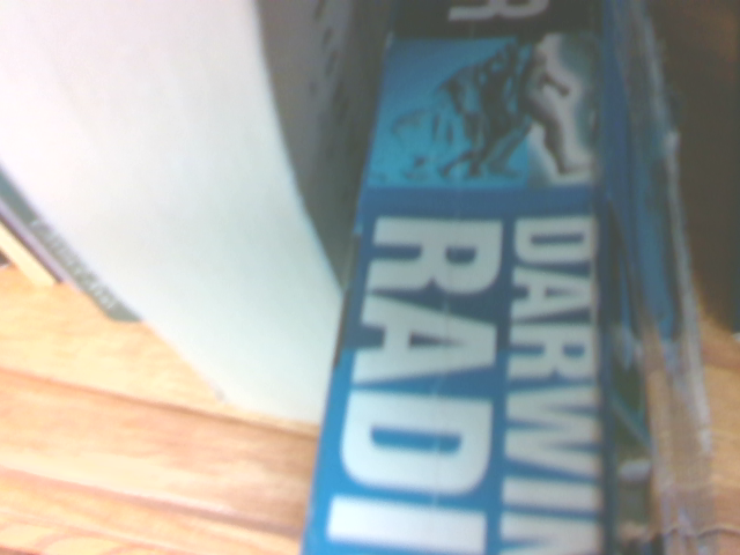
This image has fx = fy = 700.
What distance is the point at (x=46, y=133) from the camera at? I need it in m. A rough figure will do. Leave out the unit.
0.08
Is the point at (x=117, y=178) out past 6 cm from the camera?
yes
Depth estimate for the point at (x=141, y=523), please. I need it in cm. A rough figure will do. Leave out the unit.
45
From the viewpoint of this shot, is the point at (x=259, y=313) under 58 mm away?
no
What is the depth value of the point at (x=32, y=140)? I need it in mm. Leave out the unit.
82
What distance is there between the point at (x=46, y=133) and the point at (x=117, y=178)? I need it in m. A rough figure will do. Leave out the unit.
0.01
